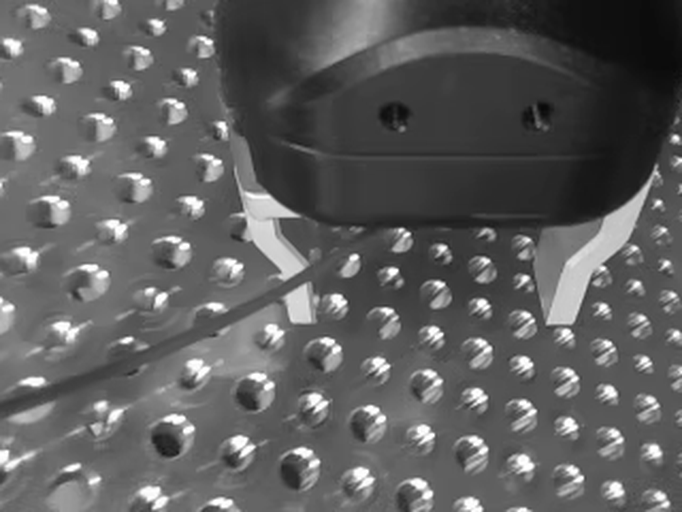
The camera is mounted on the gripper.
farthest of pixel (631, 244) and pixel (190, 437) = pixel (631, 244)
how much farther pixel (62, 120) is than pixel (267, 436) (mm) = 25
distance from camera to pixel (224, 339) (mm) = 152
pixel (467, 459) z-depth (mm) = 157
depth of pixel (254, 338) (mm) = 155
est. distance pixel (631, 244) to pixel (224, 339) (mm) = 147
